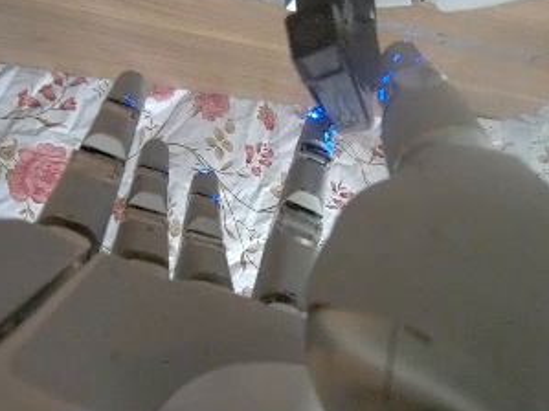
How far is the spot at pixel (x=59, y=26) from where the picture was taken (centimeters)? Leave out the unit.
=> 46.5
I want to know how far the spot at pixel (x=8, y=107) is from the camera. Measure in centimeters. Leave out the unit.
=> 54.4
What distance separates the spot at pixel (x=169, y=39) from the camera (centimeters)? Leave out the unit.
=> 50.0
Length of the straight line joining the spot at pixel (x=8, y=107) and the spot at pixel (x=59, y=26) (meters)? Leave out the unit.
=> 0.153
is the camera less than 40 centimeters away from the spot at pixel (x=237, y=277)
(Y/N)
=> N.
